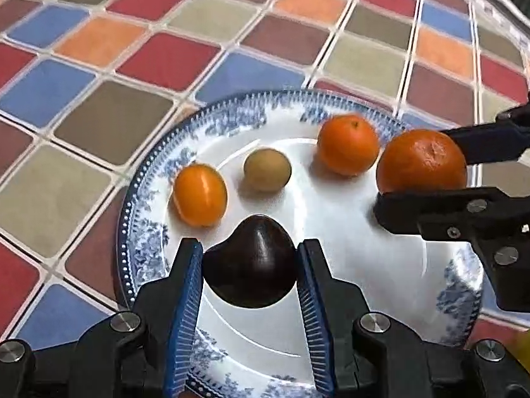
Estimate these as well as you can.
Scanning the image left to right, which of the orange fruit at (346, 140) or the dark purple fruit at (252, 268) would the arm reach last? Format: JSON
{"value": "the orange fruit"}
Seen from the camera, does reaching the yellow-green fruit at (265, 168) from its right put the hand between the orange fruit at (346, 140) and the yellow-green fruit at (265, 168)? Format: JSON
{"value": "yes"}
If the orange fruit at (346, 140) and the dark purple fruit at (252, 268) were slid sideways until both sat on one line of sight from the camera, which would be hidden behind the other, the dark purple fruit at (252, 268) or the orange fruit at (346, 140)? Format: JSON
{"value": "the orange fruit"}
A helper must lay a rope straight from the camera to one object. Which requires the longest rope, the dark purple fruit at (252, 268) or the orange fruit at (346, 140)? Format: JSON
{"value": "the orange fruit"}
